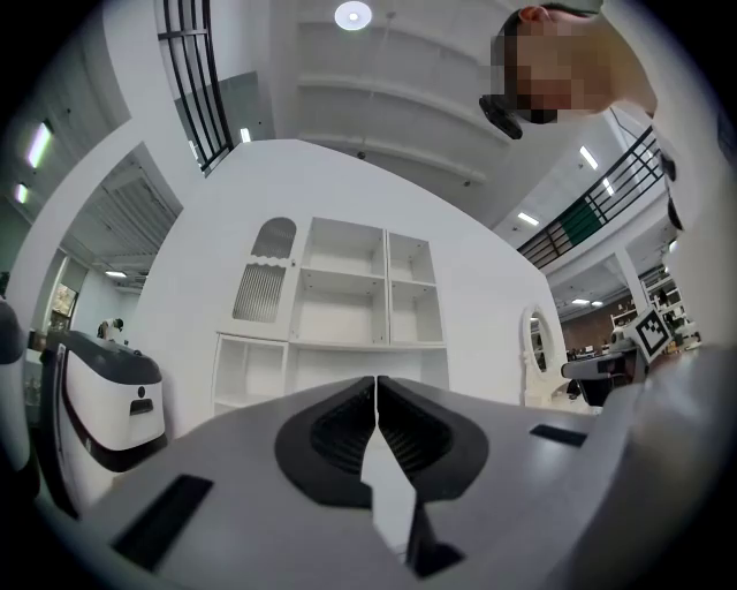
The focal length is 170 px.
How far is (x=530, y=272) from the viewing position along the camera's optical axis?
1599 millimetres

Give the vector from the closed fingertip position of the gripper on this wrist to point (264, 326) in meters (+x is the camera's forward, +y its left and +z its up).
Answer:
(0.469, 0.408, -0.068)

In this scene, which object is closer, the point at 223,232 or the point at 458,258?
the point at 223,232

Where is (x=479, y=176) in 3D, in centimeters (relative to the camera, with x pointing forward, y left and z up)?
(424.5, -329.1, 360.1)

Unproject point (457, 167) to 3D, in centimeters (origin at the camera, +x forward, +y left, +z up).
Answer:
(411.3, -248.6, 368.7)

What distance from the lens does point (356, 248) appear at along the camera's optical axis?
1088mm

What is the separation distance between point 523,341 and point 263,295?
1.876m

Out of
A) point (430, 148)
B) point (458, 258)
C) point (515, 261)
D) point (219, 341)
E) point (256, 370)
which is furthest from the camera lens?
point (430, 148)

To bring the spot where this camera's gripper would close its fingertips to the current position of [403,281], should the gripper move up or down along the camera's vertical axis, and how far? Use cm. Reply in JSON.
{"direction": "up", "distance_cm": 11.4}

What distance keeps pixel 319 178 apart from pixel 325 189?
7.84 inches

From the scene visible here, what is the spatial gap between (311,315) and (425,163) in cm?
518.7

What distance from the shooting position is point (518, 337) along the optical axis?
1.204 metres

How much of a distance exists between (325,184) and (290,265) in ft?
3.553

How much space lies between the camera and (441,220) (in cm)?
149.2

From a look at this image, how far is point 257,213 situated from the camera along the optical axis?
1.110 m

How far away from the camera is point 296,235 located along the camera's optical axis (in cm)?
75.7

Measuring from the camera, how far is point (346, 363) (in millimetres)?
885

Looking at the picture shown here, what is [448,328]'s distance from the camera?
3.504 feet

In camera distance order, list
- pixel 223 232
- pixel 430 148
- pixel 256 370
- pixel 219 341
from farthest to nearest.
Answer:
pixel 430 148 > pixel 223 232 > pixel 256 370 > pixel 219 341

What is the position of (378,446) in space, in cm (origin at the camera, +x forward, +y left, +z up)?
(70.8, -3.0, -76.7)

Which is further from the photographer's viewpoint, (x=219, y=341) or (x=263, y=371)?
(x=263, y=371)

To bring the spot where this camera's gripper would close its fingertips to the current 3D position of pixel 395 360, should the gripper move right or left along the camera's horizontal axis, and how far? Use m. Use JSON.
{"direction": "right", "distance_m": 0.124}

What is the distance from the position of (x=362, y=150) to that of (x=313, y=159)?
127.91 inches

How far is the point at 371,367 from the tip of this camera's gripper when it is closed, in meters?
0.869

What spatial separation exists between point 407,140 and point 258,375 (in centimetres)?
546.9

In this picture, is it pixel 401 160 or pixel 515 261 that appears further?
pixel 401 160

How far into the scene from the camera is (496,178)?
13.280ft
